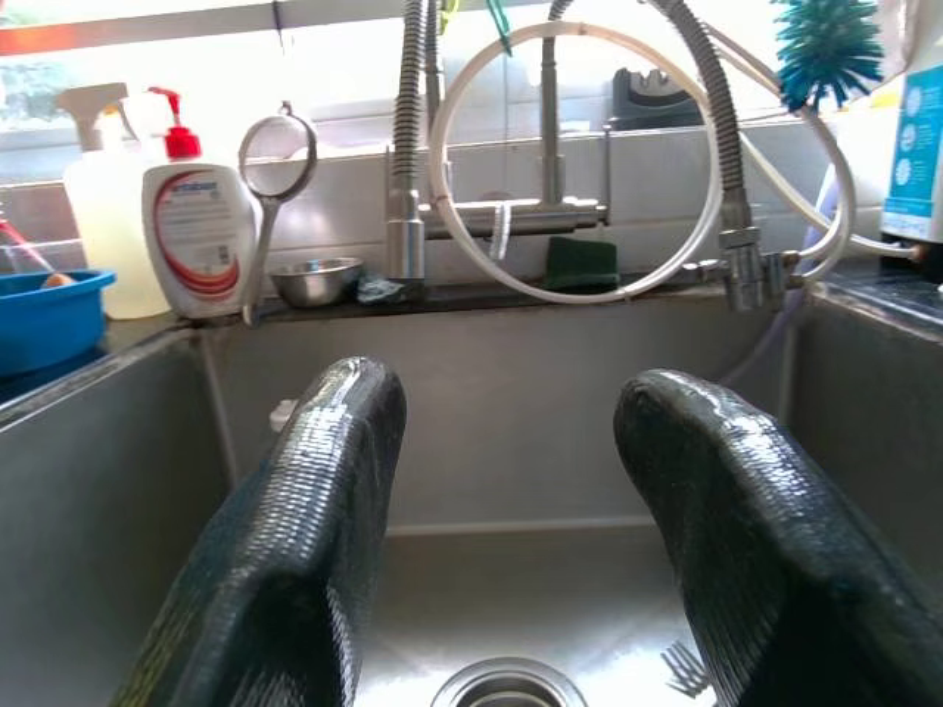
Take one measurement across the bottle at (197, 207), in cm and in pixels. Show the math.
Physical span ≈ 16.0 cm
Edges: (190, 131), (209, 317)
Span in pixels = √((209 - 190)² + (317 - 131)²) = 187 px
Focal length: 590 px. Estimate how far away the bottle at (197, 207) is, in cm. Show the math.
Depth = focal length × physical span / span in pixels = 590 × 16.0 / 187 = 50.5 cm
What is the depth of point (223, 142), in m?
0.53
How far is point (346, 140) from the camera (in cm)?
58.2
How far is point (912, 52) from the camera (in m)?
0.43
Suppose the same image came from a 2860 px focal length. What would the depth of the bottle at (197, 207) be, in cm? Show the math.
Depth = focal length × physical span / span in pixels = 2860 × 16.0 / 187 = 244.7 cm
